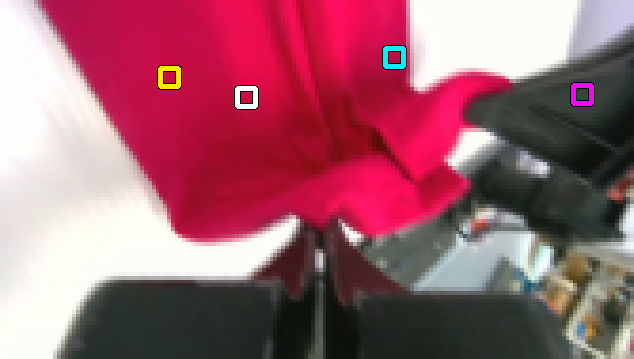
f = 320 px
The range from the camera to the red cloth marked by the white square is 18 cm.
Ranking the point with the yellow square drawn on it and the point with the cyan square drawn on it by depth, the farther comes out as the point with the cyan square drawn on it.
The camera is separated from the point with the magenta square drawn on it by 17 cm.
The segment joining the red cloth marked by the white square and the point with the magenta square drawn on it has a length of 18 cm.
